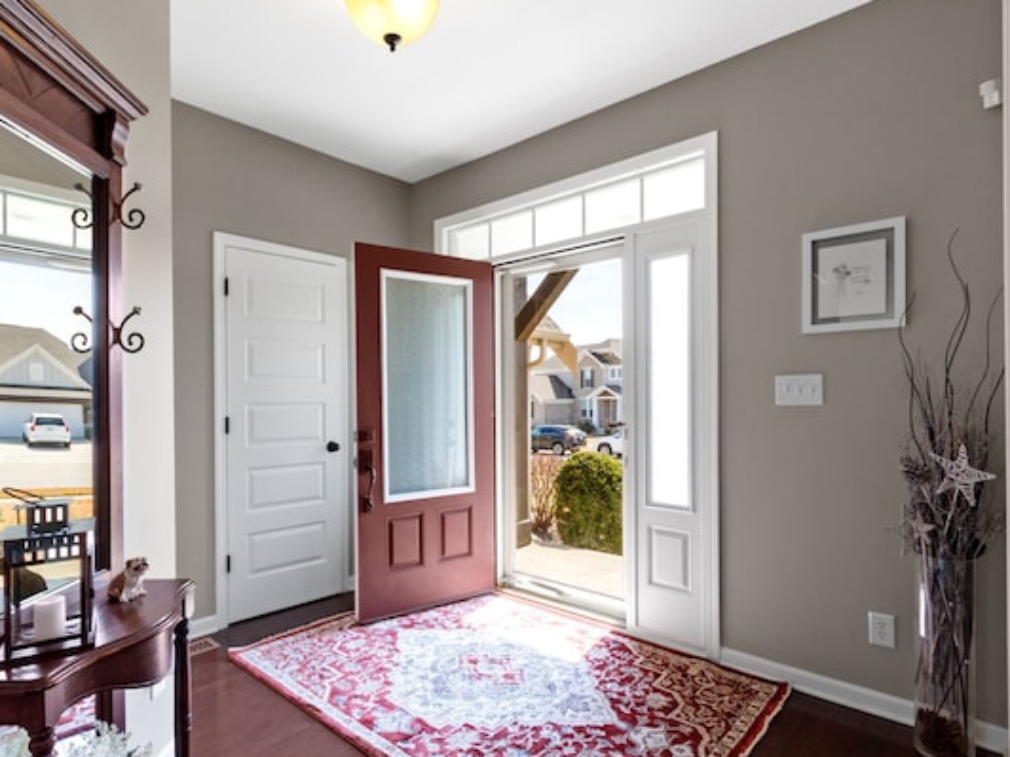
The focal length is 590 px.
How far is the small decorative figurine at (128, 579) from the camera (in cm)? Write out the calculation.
Endpoints: (129, 559), (129, 601)
Physical size ≈ 10.3 cm
Apparent size = 601 - 559 = 42 px
Depth = focal length · physical size / apparent size = 590 · 10.3 / 42 = 144.7 cm
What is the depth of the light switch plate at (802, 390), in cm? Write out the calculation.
Endpoints: (773, 390), (824, 389)
Physical size ≈ 21.2 cm
Apparent size = √((824 - 773)² + (390 - 389)²) = 51 px
Depth = focal length · physical size / apparent size = 590 · 21.2 / 51 = 245.3 cm
